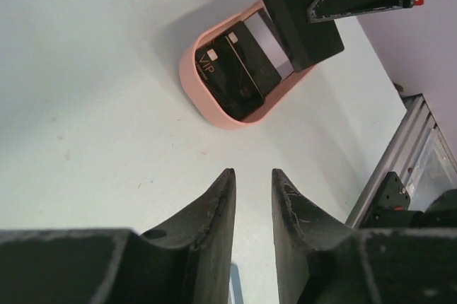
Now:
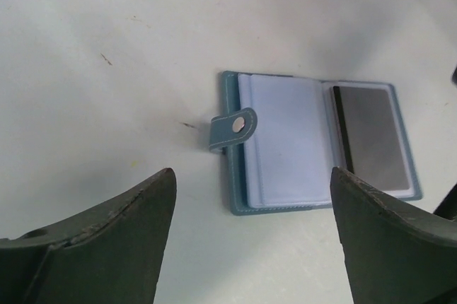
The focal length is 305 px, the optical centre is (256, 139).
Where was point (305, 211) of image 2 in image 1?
out of view
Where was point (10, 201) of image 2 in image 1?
out of view
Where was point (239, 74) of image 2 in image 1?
out of view
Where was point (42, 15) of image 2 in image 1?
out of view
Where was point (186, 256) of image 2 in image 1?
out of view
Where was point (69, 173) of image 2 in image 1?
out of view
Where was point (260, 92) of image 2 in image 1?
out of view
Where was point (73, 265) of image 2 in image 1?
on the gripper
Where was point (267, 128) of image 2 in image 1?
out of view
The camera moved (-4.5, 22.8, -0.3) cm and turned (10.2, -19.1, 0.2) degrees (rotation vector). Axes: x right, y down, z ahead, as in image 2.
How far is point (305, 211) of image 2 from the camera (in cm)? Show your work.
Match in image 1: out of view, so can't triangulate
Depth by eye ≈ 21.5 cm
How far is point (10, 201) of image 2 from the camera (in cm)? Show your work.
Match in image 1: out of view, so can't triangulate
Depth by eye ≈ 16.4 cm
